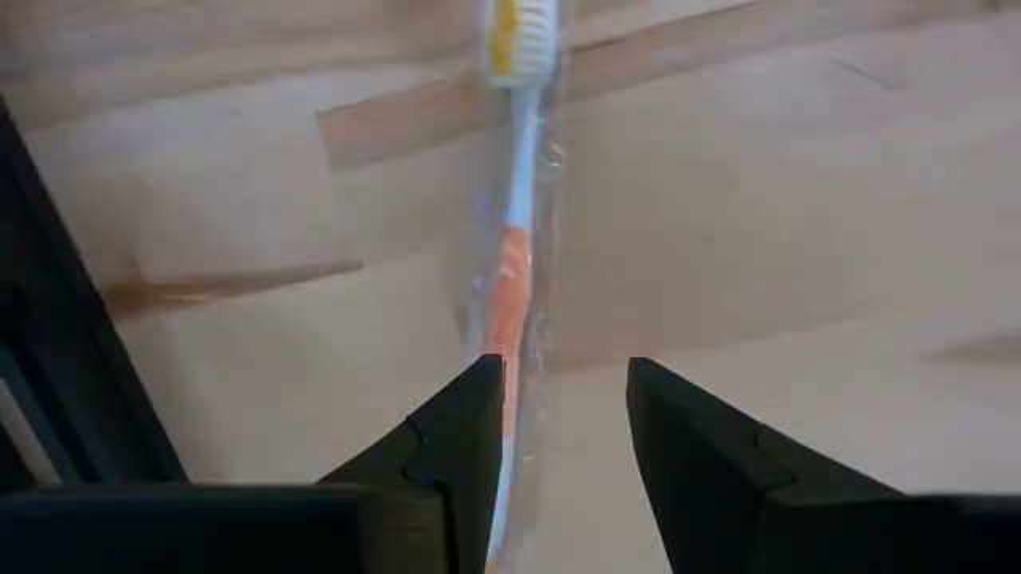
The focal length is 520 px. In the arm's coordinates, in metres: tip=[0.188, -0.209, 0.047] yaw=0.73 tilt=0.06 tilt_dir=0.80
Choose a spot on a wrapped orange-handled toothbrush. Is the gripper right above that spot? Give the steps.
Wrapped orange-handled toothbrush: at (511, 239)
Where the gripper would land: (539, 302)
Error right in the picture ~ -0.008 m
Error up in the picture ~ 0.019 m
Picture right, in the arm's axes = (cos(yaw), sin(yaw)) = (cos(0.73), sin(0.73)) = (0.745, 0.667)
Picture up, in the arm's axes = (-sin(yaw), cos(yaw)) = (-0.667, 0.745)
Move = error right * picture right + error up * picture up = -0.008 * (0.745, 0.667) + 0.019 * (-0.667, 0.745) = (-0.019, 0.009) m
Target = tip + move = (0.188, -0.209) + (-0.019, 0.009) = (0.169, -0.200) m
Distance to move = sqrt((-0.019)**2 + 0.009**2) = 0.021 m
Lined up (within 0.02 m)? 0.021 >= 0.02, so no
